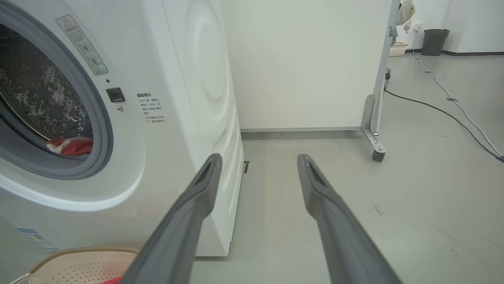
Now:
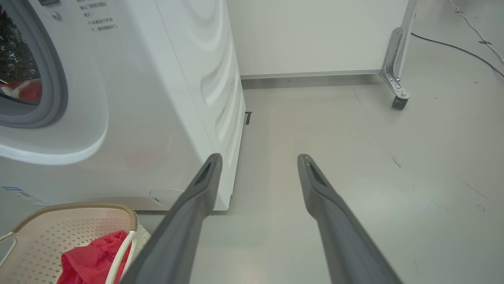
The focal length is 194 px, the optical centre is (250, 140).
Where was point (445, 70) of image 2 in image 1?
[418, 125]
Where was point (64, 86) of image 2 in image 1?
[110, 151]
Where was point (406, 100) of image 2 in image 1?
[383, 154]
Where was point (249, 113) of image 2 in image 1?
[247, 162]
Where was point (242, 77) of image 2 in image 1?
[242, 130]
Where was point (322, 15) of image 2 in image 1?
[307, 85]
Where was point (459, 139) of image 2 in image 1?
[432, 188]
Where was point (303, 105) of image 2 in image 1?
[295, 156]
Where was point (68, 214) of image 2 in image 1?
[82, 257]
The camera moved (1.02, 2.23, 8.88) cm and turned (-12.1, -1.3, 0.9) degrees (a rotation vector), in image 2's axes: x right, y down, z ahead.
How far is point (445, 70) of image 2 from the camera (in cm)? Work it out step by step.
Match in image 1: (418, 125)
Lens distortion: too large to triangulate
Depth by eye ≈ 82.0 cm
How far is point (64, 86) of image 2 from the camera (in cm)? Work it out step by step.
Match in image 1: (110, 151)
Lens distortion: too large to triangulate
Depth by eye ≈ 25.0 cm
